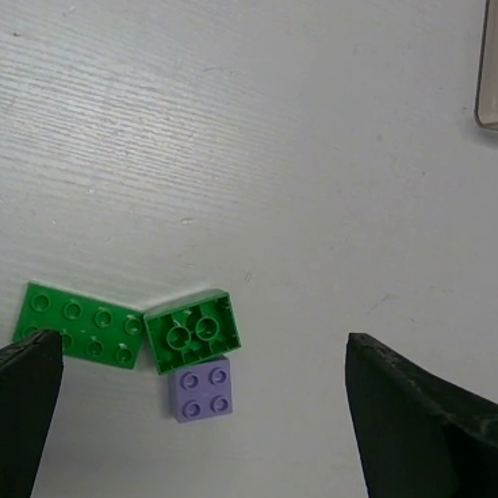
Prompt: How far ahead, along the approach direction, is the green lego near (x=102, y=332) from the gripper fingers?
1) 1.7 cm 2) 7.4 cm 3) 3.6 cm
Response: 2)

Prompt: Is the target, the green lego near (x=102, y=332), left or right of where the fingers are?
1) left 2) right
Response: 1)

